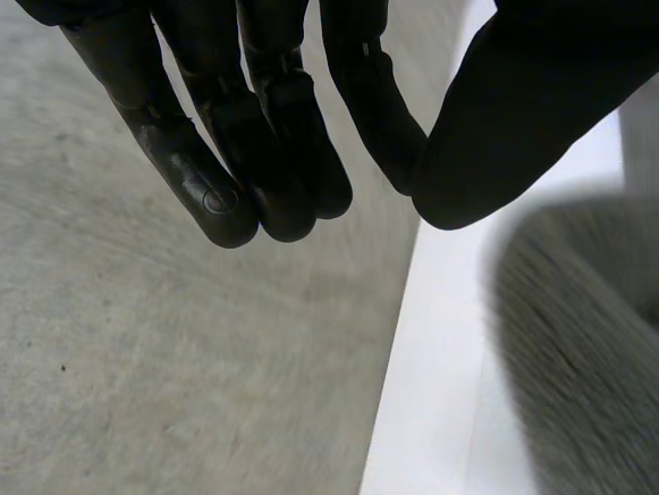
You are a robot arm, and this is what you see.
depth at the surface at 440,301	46.9 centimeters
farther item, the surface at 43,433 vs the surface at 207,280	the surface at 207,280
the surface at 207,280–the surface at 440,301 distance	25.1 centimeters
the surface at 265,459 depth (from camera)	45.1 centimeters
